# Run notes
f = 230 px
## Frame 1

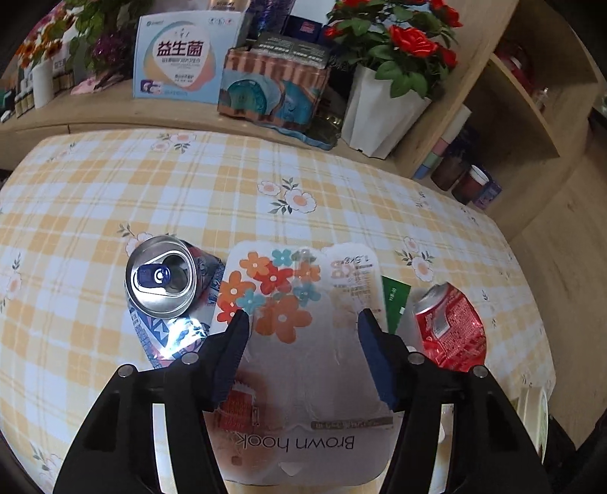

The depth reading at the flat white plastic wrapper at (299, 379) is 11 cm.
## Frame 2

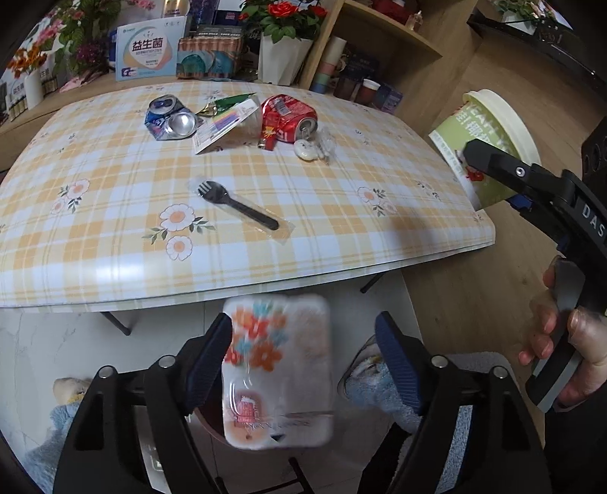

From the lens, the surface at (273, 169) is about 31 cm away.
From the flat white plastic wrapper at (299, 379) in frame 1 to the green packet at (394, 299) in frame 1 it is 9 cm.
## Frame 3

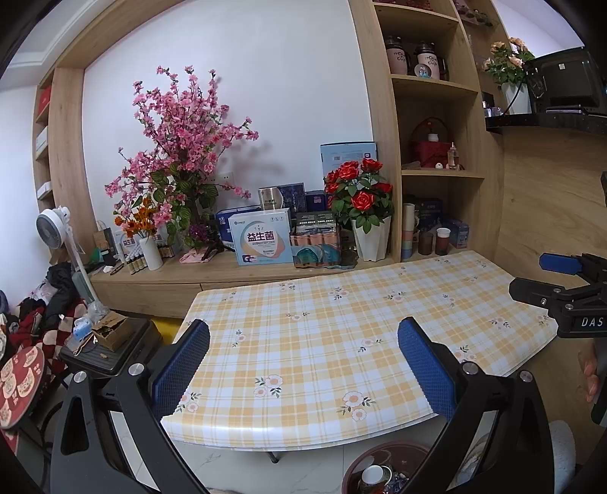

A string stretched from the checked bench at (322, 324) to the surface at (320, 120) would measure 97 cm.
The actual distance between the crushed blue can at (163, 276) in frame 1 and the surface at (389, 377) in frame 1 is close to 13 cm.
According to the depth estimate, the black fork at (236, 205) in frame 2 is 25 cm from the camera.
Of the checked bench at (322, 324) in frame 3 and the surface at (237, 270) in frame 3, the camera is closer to the checked bench at (322, 324) in frame 3.
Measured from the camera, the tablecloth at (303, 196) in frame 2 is 29 cm away.
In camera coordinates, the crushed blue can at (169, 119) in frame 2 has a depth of 28 cm.
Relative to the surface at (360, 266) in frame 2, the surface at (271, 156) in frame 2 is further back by 5 cm.
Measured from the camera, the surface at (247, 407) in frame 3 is 38 cm away.
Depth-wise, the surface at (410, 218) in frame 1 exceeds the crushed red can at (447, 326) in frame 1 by 15 cm.
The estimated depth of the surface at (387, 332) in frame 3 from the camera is 54 cm.
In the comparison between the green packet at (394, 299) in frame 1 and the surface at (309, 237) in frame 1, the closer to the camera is the green packet at (394, 299) in frame 1.
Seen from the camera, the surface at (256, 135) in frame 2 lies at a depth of 33 cm.
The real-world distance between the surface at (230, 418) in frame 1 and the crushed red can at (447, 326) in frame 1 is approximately 19 cm.
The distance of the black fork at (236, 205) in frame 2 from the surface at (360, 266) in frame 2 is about 16 cm.
